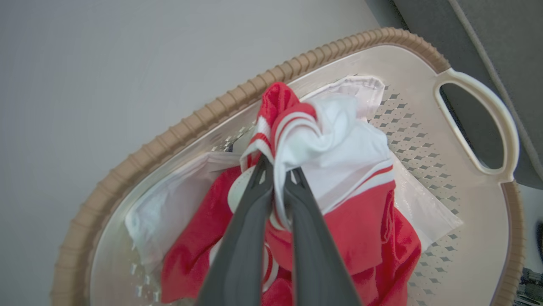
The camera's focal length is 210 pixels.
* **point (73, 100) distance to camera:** 207 mm
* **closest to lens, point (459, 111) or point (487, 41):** point (487, 41)
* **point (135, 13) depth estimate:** 240 mm
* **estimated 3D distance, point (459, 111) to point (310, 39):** 275 mm
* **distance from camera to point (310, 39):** 331 mm
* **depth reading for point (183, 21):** 260 mm
